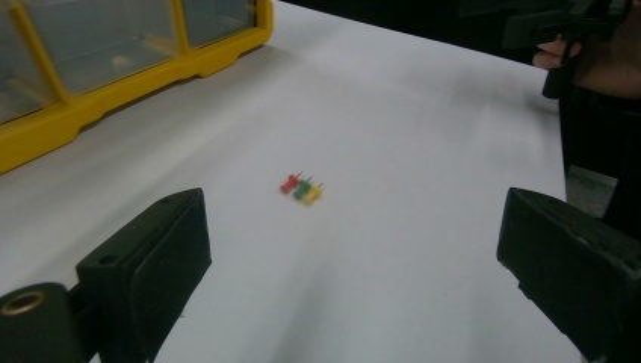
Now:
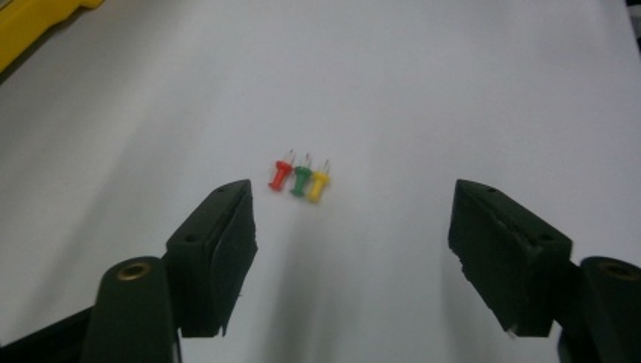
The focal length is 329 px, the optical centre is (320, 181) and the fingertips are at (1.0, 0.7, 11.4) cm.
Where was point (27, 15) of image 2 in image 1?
[168, 71]
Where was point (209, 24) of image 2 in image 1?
[271, 98]
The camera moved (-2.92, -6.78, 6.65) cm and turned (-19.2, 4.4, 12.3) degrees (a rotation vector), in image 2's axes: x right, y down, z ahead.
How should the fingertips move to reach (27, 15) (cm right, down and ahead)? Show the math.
Same point in image 1: (168, 71)
Lens distortion: small
Corrected for the turn = (168, 71) rotated by (19.2, -4.4, -12.3) degrees = (66, -31)
Parallax in y = -31 - 15 = -46 px
Pixels from centre = -31 - 181 = -212 px
Depth = (focal length · move down - pixels from centre · move ahead) / parallax = (329 · (-6.78) - (-212) · 6.65) / (-46) = (-2230.62 - (-1409.8)) / (-46) = -820.82 / (-46) = 17.8 cm
Right of the camera = (x - centre x) · depth / focal length = (27 - 320) · 17.8 / 329 = -15.9 cm
Down from the camera = (y - centre y) · depth / focal length = (15 - 181) · 17.8 / 329 = -9.0 cm
Offset = (right, down, depth) - fingertips = (-15.9, -9.0, 17.8) - (1.0, 0.7, 11.4) = (-16.9, -9.7, 6.4) cm
Between the fingers? no
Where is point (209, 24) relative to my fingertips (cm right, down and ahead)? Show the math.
Same point in image 1: (271, 98)
Lens distortion: small
Corrected for the turn = (271, 98) rotated by (19.2, -4.4, -12.3) degrees = (202, -19)
Parallax in y = -19 - 24 = -43 px
Pixels from centre = -19 - 181 = -200 px
Depth = (focal length · move down - pixels from centre · move ahead) / parallax = (329 · (-6.78) - (-200) · 6.65) / (-43) = (-2230.62 - (-1330)) / (-43) = -900.62 / (-43) = 20.9 cm
Right of the camera = (x - centre x) · depth / focal length = (209 - 320) · 20.9 / 329 = -7.1 cm
Down from the camera = (y - centre y) · depth / focal length = (24 - 181) · 20.9 / 329 = -10.0 cm
Offset = (right, down, depth) - fingertips = (-7.1, -10.0, 20.9) - (1.0, 0.7, 11.4) = (-8.1, -10.7, 9.5) cm
Between the fingers? no
